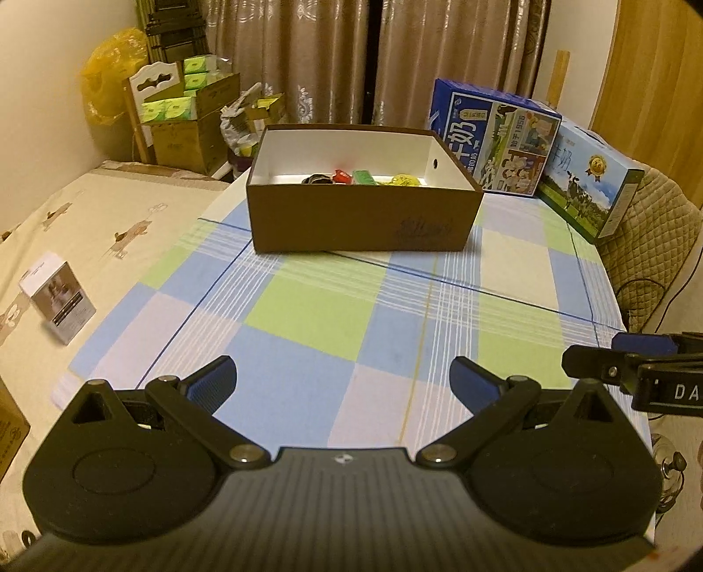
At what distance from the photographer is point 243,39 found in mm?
1458

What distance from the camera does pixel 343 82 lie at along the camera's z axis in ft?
4.88

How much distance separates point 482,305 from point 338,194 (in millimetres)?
258

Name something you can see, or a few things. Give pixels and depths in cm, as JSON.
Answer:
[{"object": "brown box", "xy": [365, 211], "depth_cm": 45.3}]

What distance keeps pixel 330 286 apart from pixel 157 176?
3.867ft

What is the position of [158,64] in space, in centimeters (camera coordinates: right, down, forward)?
(-89.9, -103.6, 114.6)

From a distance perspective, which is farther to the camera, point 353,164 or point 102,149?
point 102,149

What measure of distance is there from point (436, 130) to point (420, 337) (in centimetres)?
43.7

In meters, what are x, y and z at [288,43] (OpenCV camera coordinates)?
(-0.303, -1.291, 1.449)

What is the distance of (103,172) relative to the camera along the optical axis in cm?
124.6

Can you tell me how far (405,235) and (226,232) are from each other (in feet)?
0.95

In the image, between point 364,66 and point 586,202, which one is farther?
point 364,66

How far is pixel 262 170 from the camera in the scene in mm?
559

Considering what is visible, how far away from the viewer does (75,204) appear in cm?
105.7

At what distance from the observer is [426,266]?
1.631ft

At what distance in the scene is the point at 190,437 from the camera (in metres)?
0.07

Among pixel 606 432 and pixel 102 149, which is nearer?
pixel 606 432

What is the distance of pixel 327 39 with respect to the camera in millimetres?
1375
